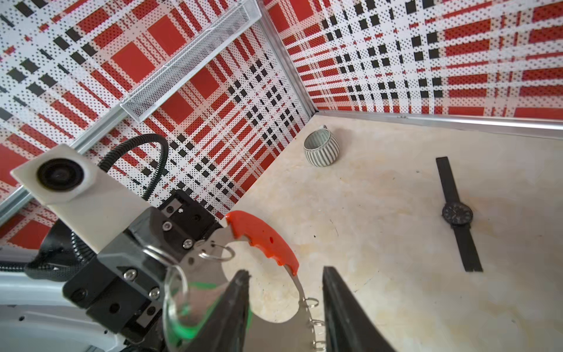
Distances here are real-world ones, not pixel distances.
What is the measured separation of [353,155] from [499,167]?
286 millimetres

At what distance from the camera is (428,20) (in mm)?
399

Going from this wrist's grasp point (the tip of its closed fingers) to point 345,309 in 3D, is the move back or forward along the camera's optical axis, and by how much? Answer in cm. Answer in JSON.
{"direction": "back", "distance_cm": 2.5}

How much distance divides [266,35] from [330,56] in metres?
0.246

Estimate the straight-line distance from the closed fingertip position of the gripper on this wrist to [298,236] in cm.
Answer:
41.3

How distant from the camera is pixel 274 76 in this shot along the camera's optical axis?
0.767 m

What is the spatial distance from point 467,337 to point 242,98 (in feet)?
2.488

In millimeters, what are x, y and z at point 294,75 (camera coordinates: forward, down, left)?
(789, -365, -44)

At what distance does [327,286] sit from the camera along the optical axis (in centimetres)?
8.6

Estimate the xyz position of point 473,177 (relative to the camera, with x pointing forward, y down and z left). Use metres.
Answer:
(0.366, 0.007, -0.355)

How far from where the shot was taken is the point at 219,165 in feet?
2.428

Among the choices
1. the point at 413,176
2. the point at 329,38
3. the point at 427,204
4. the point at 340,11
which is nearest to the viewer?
the point at 427,204

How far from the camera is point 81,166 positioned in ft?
0.472

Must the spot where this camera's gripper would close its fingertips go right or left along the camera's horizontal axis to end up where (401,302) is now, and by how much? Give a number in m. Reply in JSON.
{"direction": "right", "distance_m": 0.188}

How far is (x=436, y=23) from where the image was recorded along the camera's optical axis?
15.49 inches

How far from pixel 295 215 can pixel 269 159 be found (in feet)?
1.196

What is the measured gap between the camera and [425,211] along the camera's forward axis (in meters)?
0.373

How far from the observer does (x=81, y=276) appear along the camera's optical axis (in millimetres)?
136

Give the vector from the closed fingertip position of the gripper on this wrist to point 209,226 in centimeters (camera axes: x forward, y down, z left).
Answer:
(9.8, -0.2, 7.4)

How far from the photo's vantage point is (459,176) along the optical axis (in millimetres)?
380

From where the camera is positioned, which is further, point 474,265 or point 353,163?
point 353,163

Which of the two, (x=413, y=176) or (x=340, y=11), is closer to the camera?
(x=413, y=176)

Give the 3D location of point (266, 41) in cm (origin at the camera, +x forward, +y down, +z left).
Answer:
(71.5, -44.5, 5.9)

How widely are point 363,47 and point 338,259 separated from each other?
0.510m

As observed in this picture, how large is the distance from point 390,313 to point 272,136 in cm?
66.5

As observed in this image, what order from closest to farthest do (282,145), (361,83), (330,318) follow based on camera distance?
(330,318) < (361,83) < (282,145)

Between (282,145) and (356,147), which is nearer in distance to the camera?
(356,147)
